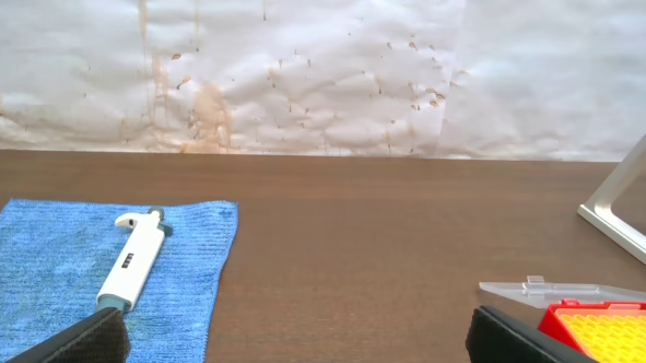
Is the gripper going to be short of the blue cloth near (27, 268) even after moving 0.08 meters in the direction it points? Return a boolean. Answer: True
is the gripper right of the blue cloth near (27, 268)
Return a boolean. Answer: True
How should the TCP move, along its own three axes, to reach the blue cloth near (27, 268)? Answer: Left 0.277 meters, down 0.148 meters, forward 0.198 meters
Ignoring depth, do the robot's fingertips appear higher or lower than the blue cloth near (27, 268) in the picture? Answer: Lower
